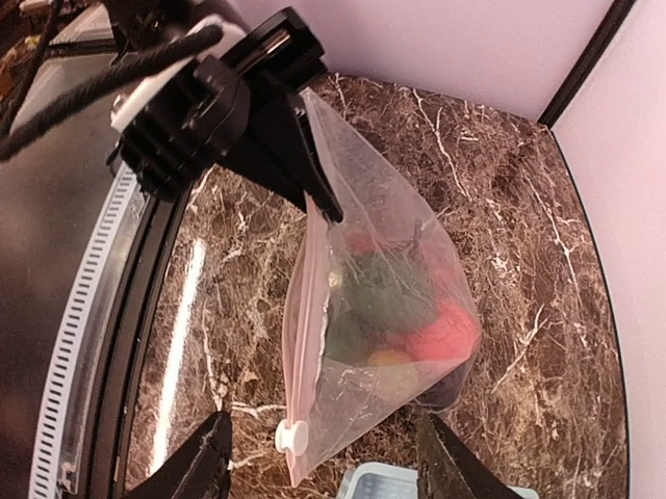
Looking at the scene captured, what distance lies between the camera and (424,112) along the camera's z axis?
633 millimetres

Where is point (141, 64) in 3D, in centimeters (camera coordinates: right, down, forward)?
(-4.8, -4.9, 7.7)

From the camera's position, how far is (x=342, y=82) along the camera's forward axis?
25.39 inches

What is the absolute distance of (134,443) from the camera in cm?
31.5

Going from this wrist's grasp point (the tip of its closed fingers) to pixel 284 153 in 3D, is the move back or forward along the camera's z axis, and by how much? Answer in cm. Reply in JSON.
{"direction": "forward", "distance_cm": 6.9}

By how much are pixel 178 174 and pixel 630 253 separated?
70.0cm

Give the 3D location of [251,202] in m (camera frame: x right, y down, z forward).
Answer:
(-0.099, -0.067, 0.482)

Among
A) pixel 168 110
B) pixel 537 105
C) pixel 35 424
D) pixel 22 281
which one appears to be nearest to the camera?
pixel 168 110

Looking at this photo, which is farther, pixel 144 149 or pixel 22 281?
pixel 22 281

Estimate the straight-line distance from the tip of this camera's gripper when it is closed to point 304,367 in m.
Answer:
0.056

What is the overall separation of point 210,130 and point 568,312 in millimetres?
575

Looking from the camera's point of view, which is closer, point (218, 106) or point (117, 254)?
point (218, 106)

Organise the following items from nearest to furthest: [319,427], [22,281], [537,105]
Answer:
[319,427]
[22,281]
[537,105]

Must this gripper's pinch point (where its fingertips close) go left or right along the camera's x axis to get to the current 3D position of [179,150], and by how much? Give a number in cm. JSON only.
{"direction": "left", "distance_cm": 3.8}

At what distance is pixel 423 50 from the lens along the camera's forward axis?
641 mm

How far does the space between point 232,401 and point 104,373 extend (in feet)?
0.516

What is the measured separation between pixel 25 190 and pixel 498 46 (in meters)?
0.935

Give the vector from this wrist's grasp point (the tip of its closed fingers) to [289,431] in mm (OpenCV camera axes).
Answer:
(-16, 32, 57)

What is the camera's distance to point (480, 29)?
1.900ft

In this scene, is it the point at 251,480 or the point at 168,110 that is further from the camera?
the point at 251,480

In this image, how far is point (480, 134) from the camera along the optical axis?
628 millimetres

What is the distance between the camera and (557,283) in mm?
486

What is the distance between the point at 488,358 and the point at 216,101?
447 mm

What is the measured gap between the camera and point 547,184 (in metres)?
0.593

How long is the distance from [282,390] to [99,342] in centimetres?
22.7

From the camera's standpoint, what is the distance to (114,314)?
14.93 inches

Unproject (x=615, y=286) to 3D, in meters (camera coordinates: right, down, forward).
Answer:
(0.536, 0.066, 0.500)
